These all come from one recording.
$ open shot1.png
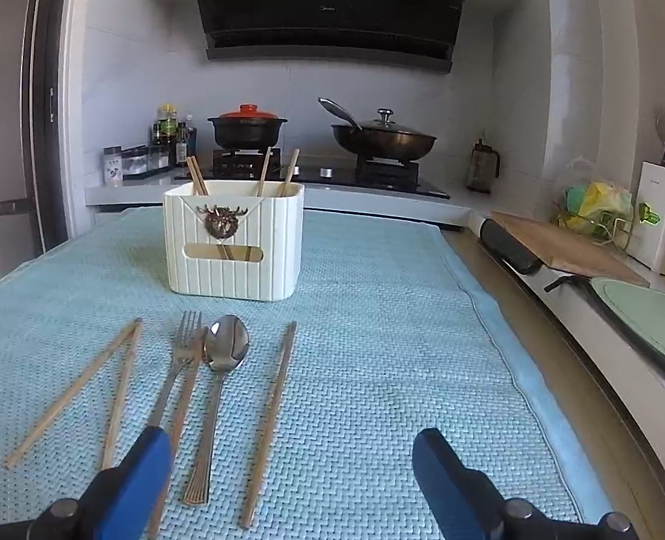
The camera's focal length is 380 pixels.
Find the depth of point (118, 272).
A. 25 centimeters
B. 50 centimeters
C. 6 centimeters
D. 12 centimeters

B

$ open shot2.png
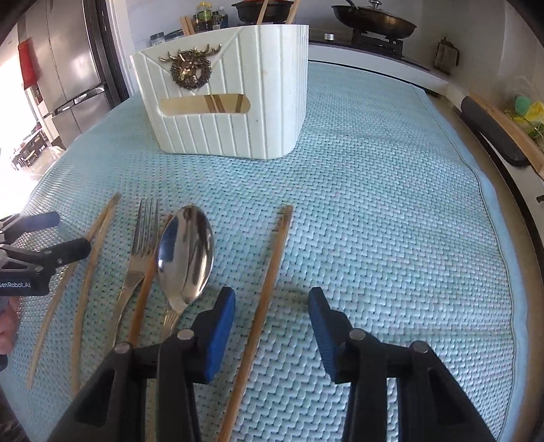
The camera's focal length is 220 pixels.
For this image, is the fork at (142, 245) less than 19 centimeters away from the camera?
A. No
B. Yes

B

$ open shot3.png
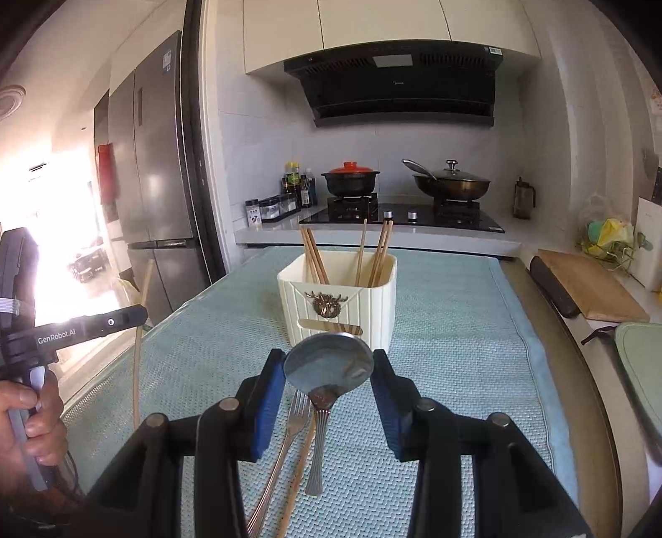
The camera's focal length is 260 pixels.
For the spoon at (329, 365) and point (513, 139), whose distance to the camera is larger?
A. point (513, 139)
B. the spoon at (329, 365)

A

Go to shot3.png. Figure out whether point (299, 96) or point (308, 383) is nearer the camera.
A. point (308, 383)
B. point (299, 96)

A

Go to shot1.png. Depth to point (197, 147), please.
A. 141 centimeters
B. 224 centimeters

A

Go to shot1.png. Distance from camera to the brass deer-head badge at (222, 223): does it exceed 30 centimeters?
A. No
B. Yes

B

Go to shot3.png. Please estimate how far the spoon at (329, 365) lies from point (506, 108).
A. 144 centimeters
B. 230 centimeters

A

